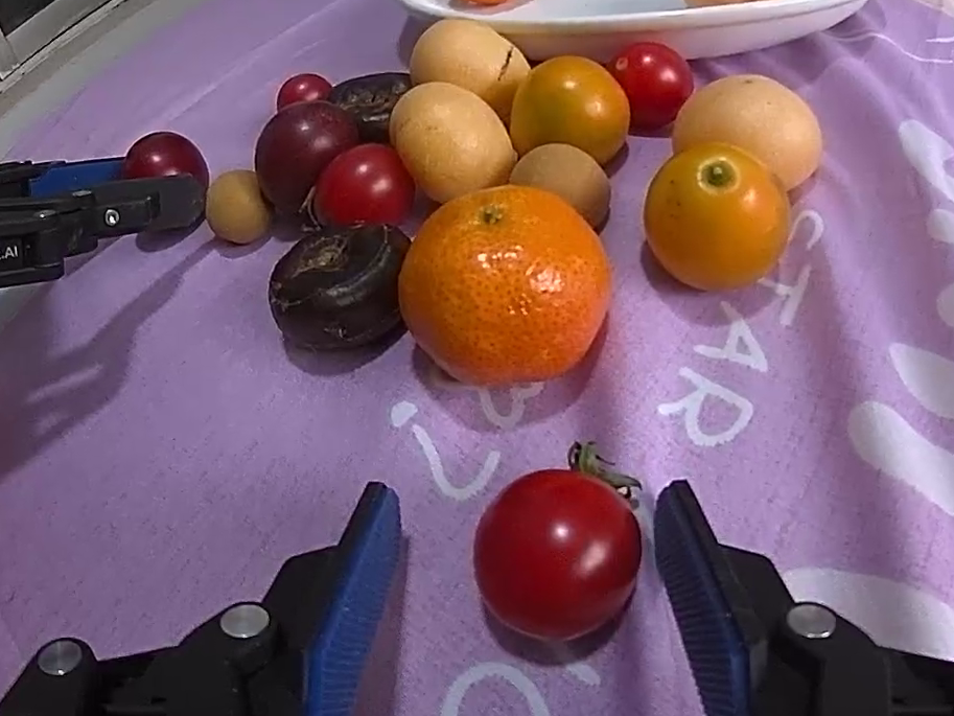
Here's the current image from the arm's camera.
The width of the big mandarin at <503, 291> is 4.8 centimeters.
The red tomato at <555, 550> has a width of 2.9 centimeters.
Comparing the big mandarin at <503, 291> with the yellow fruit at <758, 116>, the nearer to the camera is the big mandarin.
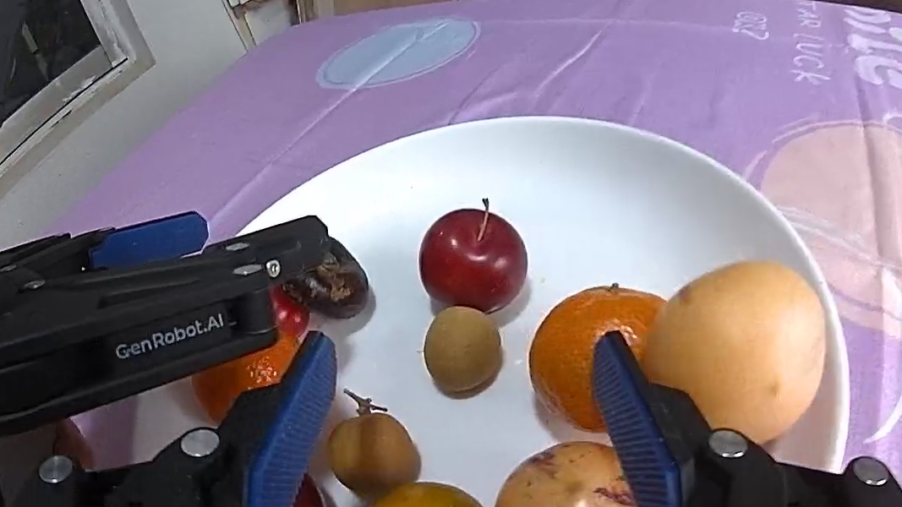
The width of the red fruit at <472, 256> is 4.0 centimeters.
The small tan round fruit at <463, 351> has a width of 2.7 centimeters.
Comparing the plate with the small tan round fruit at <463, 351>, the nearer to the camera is the small tan round fruit.
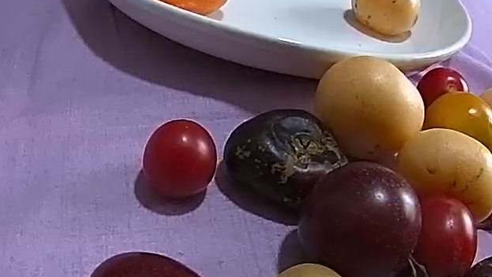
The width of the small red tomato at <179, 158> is 2.5 centimeters.
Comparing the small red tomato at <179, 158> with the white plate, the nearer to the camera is the small red tomato.
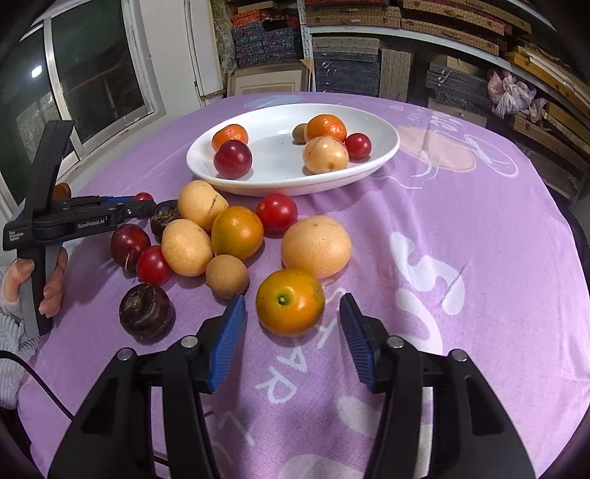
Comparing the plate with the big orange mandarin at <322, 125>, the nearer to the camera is the big orange mandarin.
